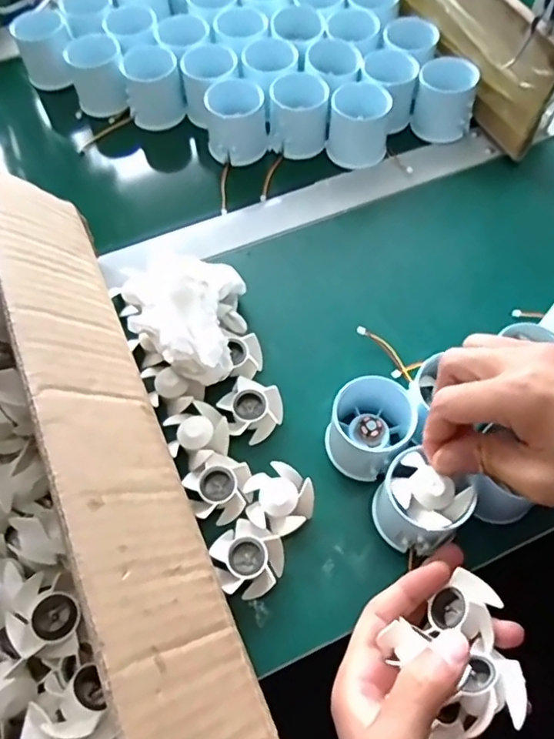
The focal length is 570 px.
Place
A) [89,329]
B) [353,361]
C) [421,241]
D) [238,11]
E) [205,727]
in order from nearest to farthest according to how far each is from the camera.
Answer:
[205,727] < [89,329] < [353,361] < [421,241] < [238,11]

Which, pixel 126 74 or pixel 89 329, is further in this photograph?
pixel 126 74

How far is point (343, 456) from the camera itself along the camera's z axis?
0.376 meters

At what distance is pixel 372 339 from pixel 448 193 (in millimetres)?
177

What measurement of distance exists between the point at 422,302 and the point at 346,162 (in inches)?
6.38

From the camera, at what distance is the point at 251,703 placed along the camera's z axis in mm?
265

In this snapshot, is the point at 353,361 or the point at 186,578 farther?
the point at 353,361

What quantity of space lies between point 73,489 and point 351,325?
0.828 feet

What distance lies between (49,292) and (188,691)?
0.740 feet

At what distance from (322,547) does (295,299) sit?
0.642ft

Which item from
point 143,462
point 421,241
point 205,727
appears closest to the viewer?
point 205,727

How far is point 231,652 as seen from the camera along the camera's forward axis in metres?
0.275

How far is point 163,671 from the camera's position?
240mm

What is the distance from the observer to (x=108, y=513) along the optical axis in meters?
0.269

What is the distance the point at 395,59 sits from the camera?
529mm

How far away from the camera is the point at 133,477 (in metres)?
0.293

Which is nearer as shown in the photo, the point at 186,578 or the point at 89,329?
the point at 186,578

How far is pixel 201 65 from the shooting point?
0.525 meters

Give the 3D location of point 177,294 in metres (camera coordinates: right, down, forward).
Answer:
(-0.069, -0.052, 0.394)

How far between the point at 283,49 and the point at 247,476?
407mm

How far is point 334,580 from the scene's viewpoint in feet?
1.157

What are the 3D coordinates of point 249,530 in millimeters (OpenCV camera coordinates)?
(-17, 100, 352)

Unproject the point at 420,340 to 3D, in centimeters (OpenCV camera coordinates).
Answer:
(10.9, -2.2, 43.1)
